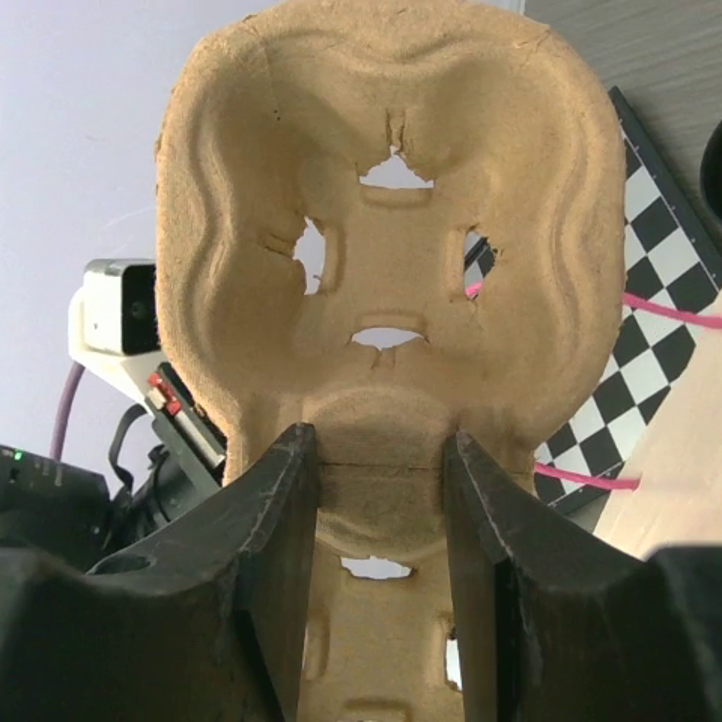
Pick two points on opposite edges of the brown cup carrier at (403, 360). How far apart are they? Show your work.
Physical size ~ 9.6 cm
Endpoints: (172, 360), (605, 360)
Size in pixels = 605 - 172 = 433 px
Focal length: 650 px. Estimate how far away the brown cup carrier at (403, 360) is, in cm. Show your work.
Distance = focal length * physical size / size in pixels = 650 * 9.6 / 433 = 14.4 cm
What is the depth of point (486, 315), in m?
0.174
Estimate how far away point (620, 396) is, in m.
0.565
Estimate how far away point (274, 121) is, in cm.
15.7
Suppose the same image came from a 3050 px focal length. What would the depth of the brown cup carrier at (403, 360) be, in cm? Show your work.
Distance = focal length * physical size / size in pixels = 3050 * 9.6 / 433 = 67.6 cm
